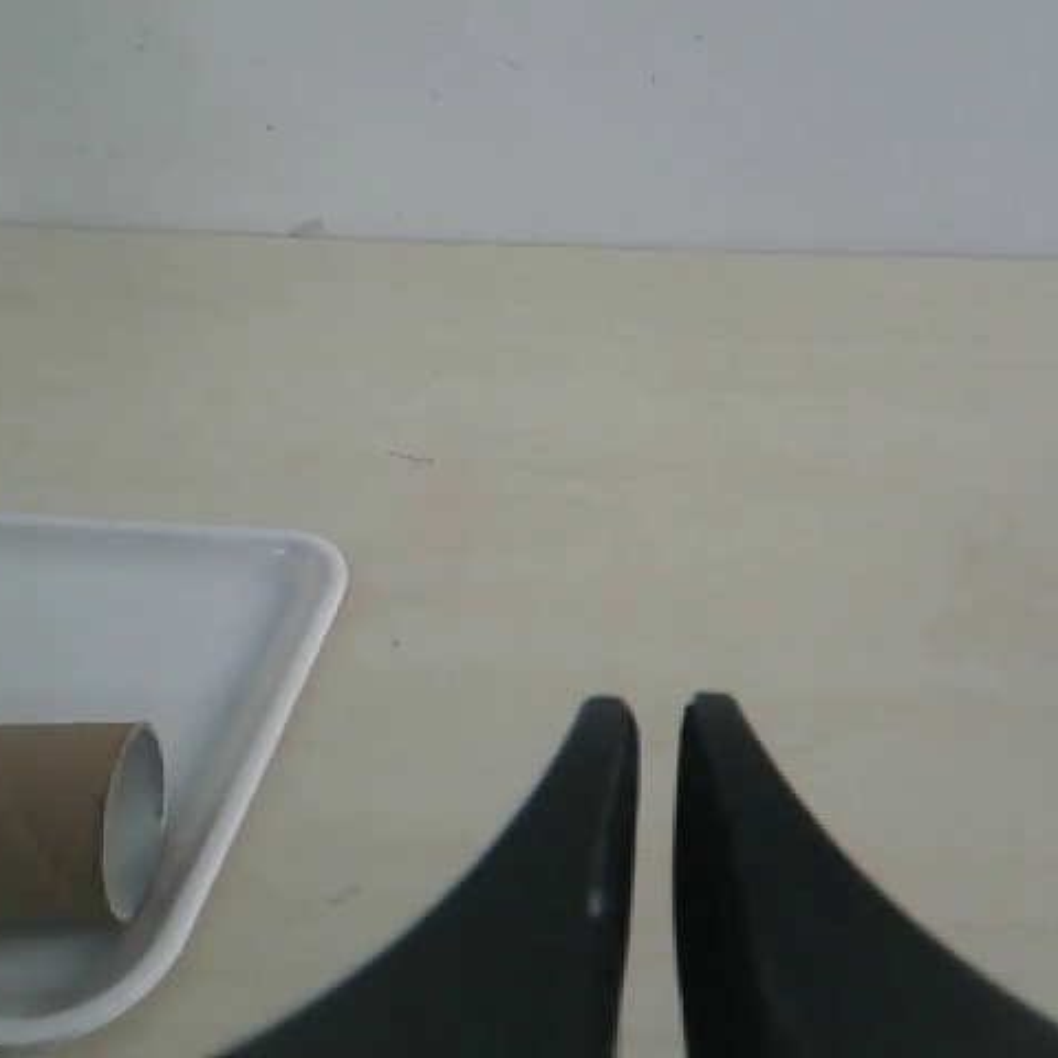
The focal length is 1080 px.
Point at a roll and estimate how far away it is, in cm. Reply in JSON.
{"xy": [67, 799], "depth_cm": 25.5}
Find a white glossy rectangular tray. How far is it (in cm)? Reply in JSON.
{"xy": [184, 629], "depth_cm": 37.0}
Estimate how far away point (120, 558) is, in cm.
39.9
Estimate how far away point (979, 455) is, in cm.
46.6
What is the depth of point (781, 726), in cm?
33.7
